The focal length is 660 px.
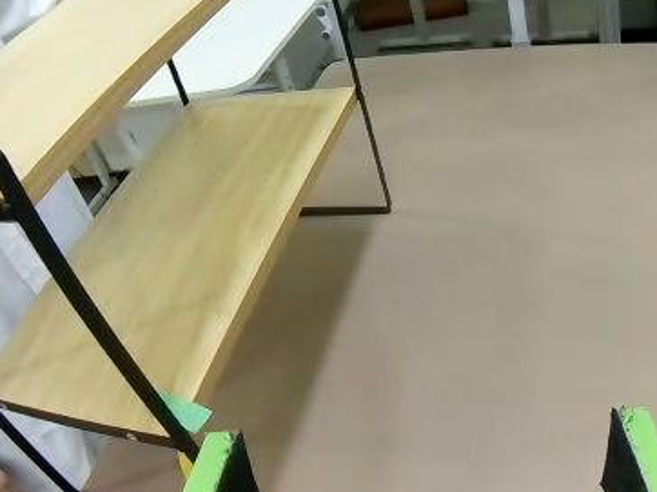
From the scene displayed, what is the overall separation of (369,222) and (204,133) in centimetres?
21.0

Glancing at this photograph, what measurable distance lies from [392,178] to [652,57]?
0.442m

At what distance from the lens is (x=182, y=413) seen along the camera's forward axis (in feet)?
1.254

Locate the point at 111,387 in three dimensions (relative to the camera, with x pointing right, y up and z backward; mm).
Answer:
(-144, -93, -415)

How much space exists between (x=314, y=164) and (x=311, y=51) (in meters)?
1.859

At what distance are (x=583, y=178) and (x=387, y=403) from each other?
345 millimetres

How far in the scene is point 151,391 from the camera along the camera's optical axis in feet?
1.129

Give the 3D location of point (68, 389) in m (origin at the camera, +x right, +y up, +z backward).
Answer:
(-0.180, -0.098, -0.425)

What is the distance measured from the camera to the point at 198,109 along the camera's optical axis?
691mm

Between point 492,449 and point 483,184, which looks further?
point 483,184

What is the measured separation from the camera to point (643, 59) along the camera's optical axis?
2.803 ft

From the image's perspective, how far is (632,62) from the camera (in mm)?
853

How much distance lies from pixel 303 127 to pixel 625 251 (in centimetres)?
33.1

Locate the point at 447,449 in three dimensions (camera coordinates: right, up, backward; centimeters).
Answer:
(9.2, -16.0, -49.6)

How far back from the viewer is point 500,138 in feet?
2.584

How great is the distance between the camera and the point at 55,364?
0.448 m

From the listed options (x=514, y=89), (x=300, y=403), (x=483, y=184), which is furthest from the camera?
(x=514, y=89)

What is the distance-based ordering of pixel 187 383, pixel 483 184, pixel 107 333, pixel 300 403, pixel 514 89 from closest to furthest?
pixel 107 333 → pixel 187 383 → pixel 300 403 → pixel 483 184 → pixel 514 89

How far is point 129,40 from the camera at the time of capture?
1.200 ft

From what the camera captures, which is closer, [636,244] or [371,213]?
[636,244]

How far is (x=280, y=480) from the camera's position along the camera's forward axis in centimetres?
51.6

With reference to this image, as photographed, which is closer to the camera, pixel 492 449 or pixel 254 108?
pixel 492 449

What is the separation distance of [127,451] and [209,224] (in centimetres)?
23.6
